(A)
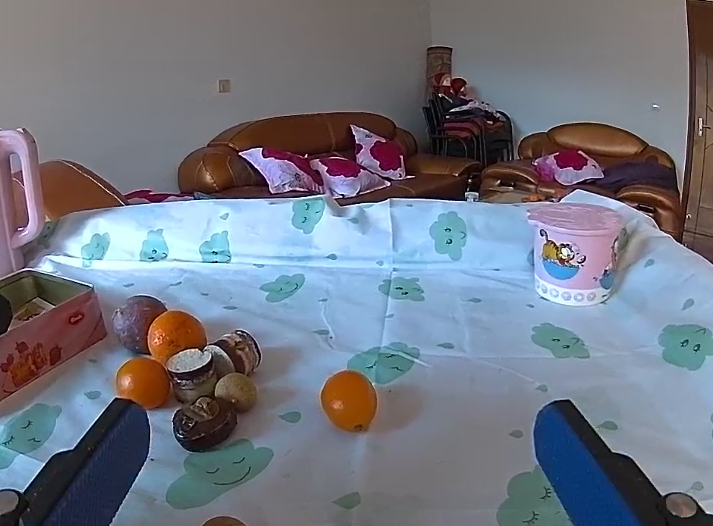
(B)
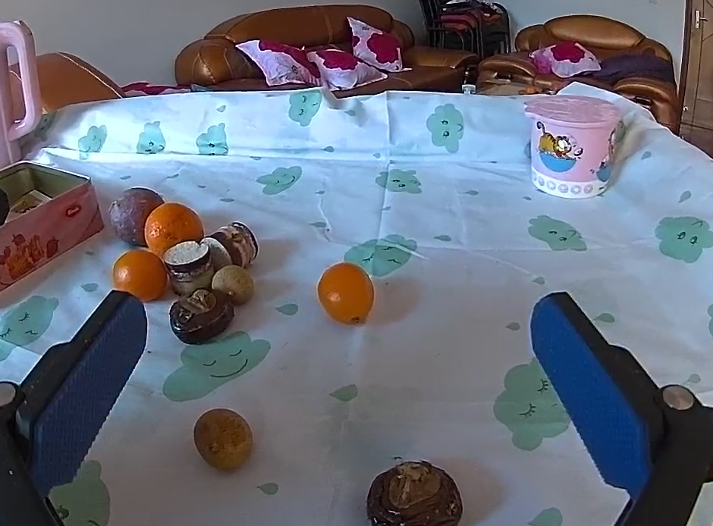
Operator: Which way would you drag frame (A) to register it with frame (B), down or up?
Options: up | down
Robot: up
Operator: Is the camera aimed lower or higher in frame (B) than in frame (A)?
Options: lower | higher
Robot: lower
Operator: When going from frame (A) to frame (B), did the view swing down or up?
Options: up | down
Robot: down
